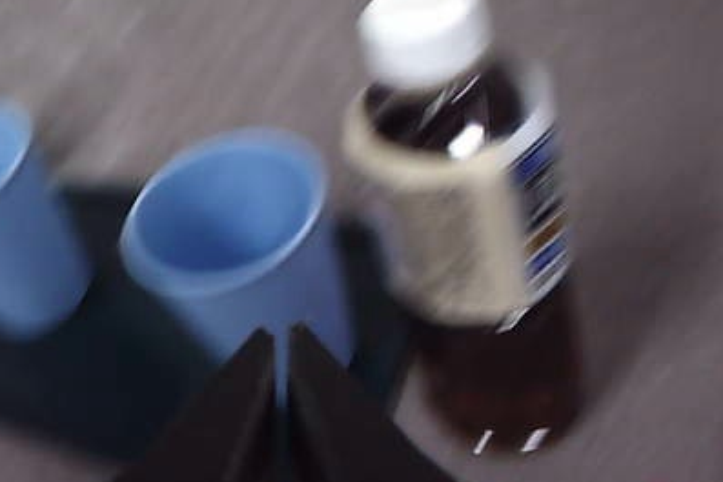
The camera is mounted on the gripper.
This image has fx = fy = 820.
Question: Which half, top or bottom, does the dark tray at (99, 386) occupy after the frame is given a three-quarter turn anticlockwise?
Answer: top

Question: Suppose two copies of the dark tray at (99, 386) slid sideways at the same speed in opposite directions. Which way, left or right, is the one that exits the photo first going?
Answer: left

